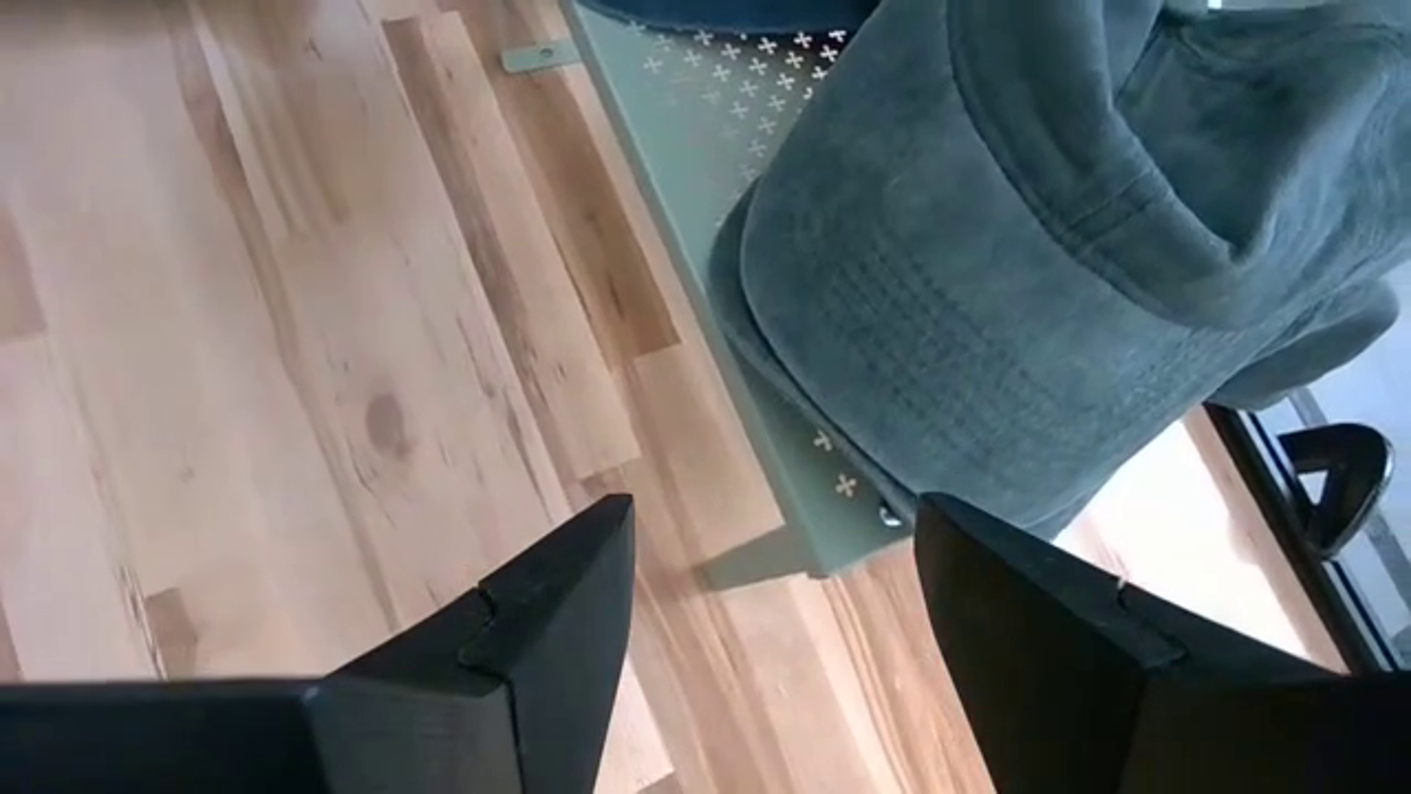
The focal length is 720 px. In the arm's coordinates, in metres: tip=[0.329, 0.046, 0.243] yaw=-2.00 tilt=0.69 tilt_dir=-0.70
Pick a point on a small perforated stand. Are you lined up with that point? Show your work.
Small perforated stand: pixel (688, 129)
Going straight down, the gripper lands at: (627, 585)
Error right in the picture ≈ 0.002 m
Error up in the picture ≈ 0.147 m
Picture right, in the arm's axes = (cos(yaw), sin(yaw)) = (cos(-2.00), sin(-2.00)) = (-0.416, -0.909)
Picture up, in the arm's axes = (-sin(yaw), cos(yaw)) = (0.909, -0.416)
Move = error right × picture right + error up × picture up = 0.002 × (-0.416, -0.909) + 0.147 × (0.909, -0.416) = (0.133, -0.063) m
Target = tip + move = (0.329, 0.046) + (0.133, -0.063) = (0.462, -0.017) m
Length of the move = √(0.133² + (-0.063)²) = 0.147 m
Lined up (within 0.02 m)? 0.147 ≥ 0.02, so no
